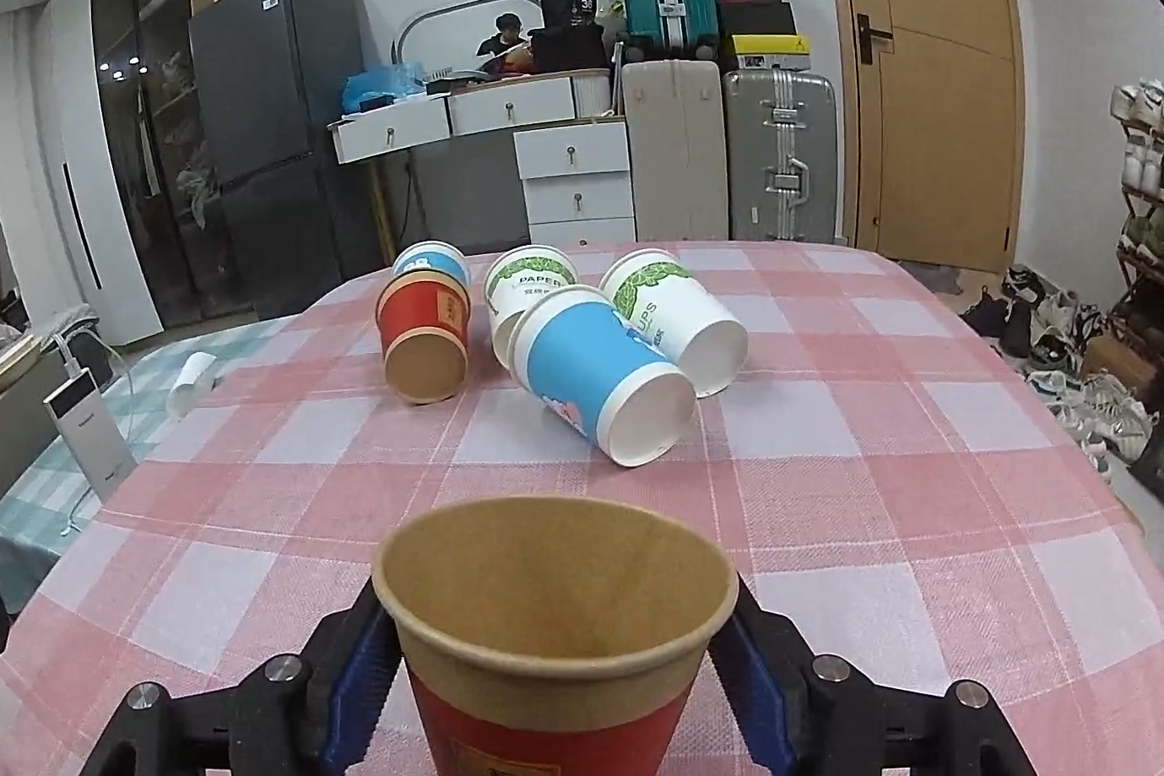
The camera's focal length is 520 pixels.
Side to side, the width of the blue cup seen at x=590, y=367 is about 54 mm.
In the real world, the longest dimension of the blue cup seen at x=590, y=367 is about 103 mm.
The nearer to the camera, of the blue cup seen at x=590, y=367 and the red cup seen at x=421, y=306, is the blue cup.
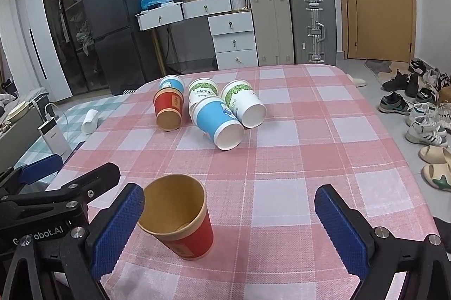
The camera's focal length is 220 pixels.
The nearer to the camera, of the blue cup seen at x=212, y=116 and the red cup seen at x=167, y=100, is the blue cup.
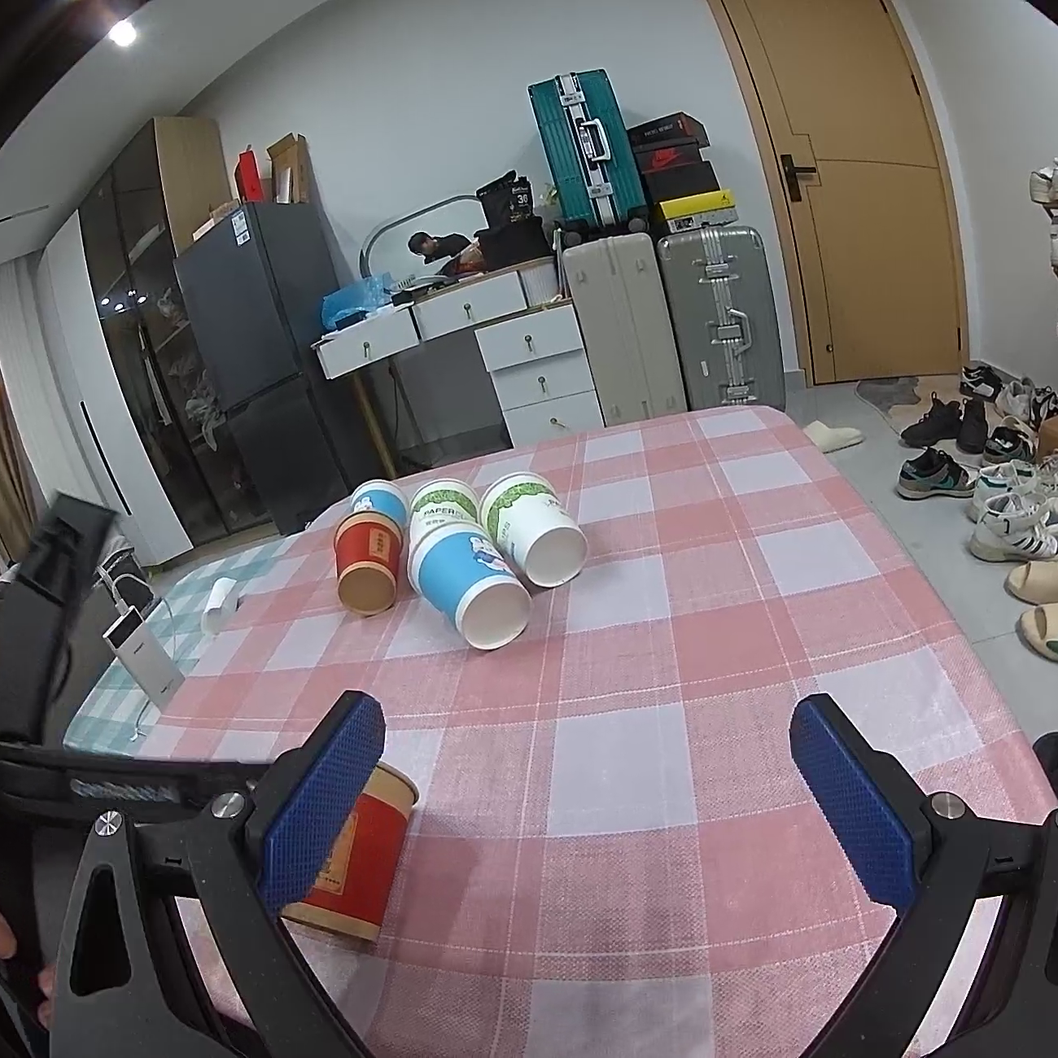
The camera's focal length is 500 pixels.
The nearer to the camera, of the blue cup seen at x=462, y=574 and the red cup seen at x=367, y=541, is the blue cup.
